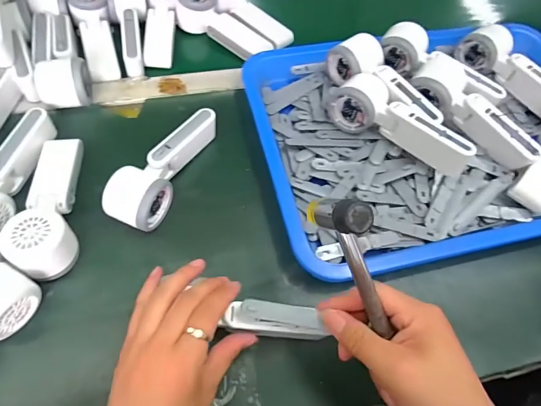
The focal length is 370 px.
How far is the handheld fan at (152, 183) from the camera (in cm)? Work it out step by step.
Edge pixels: (207, 108), (132, 227)
True size ~ 16.1 cm
Size in the image = sqrt((207 - 132)**2 + (227 - 108)**2) = 141 px
Distance = focal length * true size / size in the image = 370 * 16.1 / 141 = 42.2 cm
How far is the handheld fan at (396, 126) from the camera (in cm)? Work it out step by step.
Edge pixels: (332, 90), (476, 153)
True size ~ 18.4 cm
Size in the image = sqrt((476 - 332)**2 + (153 - 90)**2) = 157 px
Distance = focal length * true size / size in the image = 370 * 18.4 / 157 = 43.4 cm
